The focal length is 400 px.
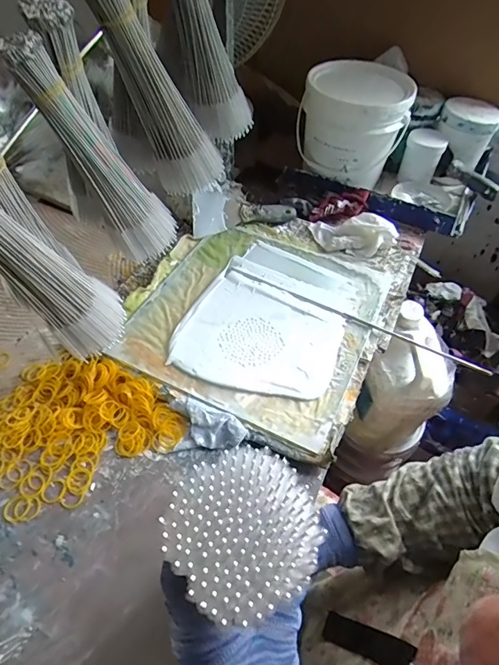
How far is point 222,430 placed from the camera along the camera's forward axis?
0.517 m

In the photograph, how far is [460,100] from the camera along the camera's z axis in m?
0.744

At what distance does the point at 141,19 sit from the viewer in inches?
18.09

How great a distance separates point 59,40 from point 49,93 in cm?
4.7

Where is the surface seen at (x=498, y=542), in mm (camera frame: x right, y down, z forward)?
(183, 154, 295)

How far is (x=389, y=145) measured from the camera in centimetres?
72.8

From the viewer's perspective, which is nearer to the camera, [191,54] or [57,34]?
[57,34]

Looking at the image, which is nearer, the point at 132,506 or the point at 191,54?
the point at 132,506

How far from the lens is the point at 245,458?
256mm

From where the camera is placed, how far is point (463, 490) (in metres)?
0.381

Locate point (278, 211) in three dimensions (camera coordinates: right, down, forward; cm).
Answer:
(5.5, -23.2, 77.2)

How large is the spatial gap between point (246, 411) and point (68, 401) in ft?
0.799

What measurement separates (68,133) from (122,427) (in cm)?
35.1

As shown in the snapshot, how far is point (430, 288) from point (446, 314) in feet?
0.250

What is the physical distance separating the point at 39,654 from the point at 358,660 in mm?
305

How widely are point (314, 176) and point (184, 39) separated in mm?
367

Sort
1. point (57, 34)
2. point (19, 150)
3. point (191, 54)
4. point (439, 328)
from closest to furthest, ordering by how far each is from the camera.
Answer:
1. point (57, 34)
2. point (191, 54)
3. point (19, 150)
4. point (439, 328)

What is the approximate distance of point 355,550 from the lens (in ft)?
1.288

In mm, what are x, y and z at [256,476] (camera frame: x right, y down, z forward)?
(4, 89, 249)

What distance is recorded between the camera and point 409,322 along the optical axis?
0.722m

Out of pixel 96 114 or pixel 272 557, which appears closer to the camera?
pixel 272 557

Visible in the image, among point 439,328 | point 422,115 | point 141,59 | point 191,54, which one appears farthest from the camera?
point 439,328

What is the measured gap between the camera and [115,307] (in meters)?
0.500
